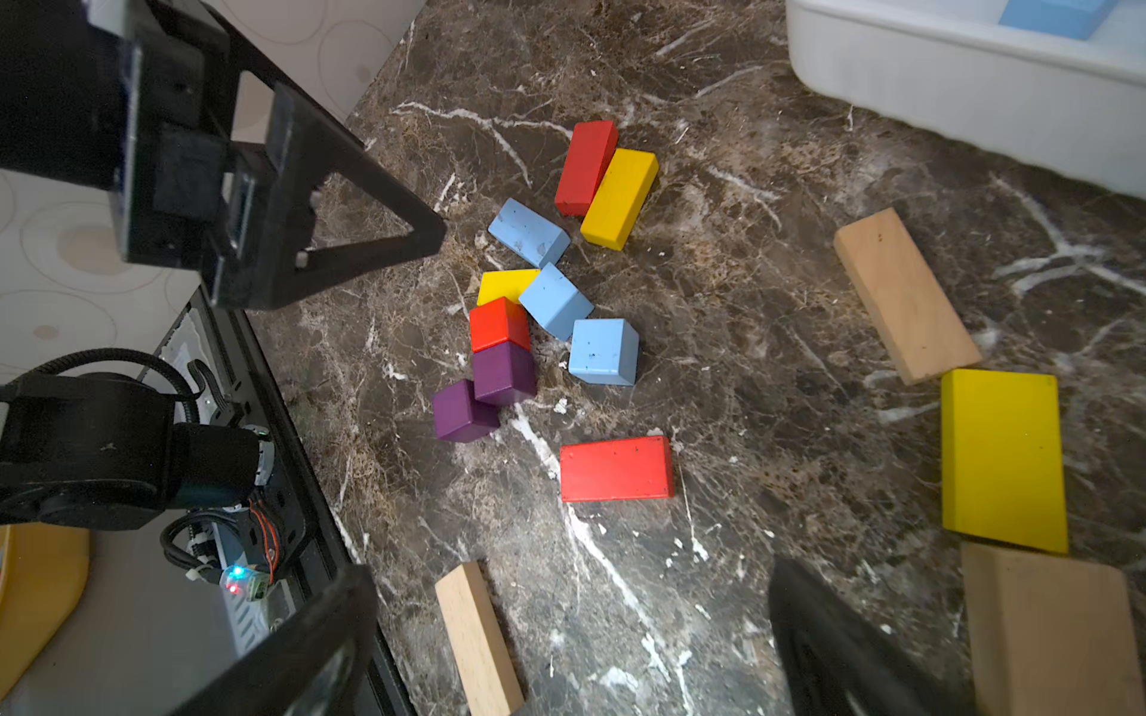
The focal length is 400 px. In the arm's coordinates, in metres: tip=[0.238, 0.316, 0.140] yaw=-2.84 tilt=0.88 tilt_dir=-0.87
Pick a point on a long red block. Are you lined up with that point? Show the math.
Long red block: at (615, 468)
Where the gripper would land if it went straight down: (680, 541)
Gap right in the picture ≈ -0.029 m
Gap up in the picture ≈ 0.034 m
Picture right, in the arm's axes = (cos(yaw), sin(yaw)) = (cos(-2.84), sin(-2.84)) = (-0.955, -0.297)
Picture up, in the arm's axes = (-sin(yaw), cos(yaw)) = (0.297, -0.955)
Move = gap right · picture right + gap up · picture up = -0.029 · (-0.955, -0.297) + 0.034 · (0.297, -0.955) = (0.038, -0.024) m
Goal = tip + move = (0.238, 0.316) + (0.038, -0.024) = (0.276, 0.292) m
Distance to move = √(0.038² + (-0.024)²) = 0.045 m
Lined up (within 0.02 m)? 0.045 ≥ 0.02, so no
